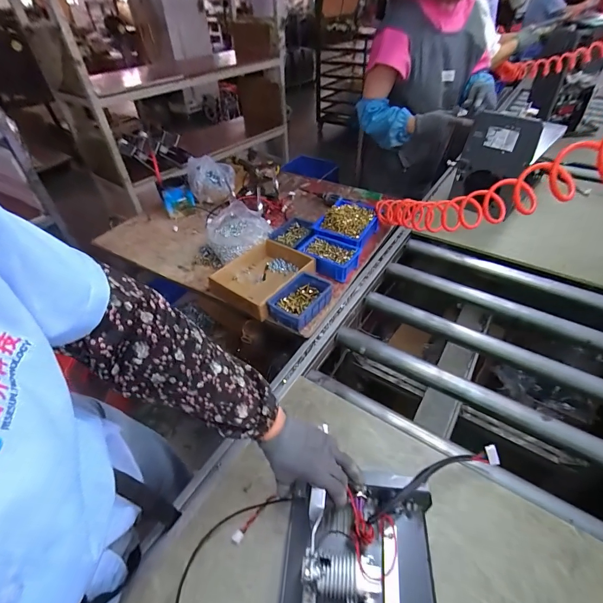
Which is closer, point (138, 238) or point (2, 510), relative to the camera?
point (2, 510)

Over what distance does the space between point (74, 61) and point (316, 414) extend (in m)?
2.056

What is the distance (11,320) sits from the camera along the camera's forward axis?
19.9 cm

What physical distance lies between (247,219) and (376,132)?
0.618m

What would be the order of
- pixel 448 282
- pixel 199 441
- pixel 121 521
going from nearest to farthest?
pixel 121 521
pixel 448 282
pixel 199 441

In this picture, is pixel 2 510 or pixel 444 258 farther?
pixel 444 258

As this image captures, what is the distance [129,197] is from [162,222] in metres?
1.409

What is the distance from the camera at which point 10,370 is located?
19.6 cm

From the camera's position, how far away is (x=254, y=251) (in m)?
0.925

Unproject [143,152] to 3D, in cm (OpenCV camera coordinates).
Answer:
(-101.3, -95.4, 212.7)

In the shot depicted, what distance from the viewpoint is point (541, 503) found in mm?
522

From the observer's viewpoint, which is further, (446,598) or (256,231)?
(256,231)

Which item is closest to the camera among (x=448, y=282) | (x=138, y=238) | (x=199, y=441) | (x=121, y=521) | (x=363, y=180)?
(x=121, y=521)

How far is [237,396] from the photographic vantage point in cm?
41.3

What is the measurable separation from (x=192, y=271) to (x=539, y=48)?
6.148 feet

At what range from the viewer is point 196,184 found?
117.2cm

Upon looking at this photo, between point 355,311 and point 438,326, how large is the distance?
0.208m

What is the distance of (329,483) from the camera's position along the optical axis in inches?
17.49

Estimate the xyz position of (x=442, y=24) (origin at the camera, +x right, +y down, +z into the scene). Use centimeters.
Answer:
(45.6, -89.8, 107.6)

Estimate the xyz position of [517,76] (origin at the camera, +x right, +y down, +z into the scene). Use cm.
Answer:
(103.8, -108.5, 159.8)

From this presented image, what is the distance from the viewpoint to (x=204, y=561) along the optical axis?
1.554 feet

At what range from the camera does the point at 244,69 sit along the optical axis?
7.739 feet

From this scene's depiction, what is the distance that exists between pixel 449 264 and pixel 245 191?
0.756 metres
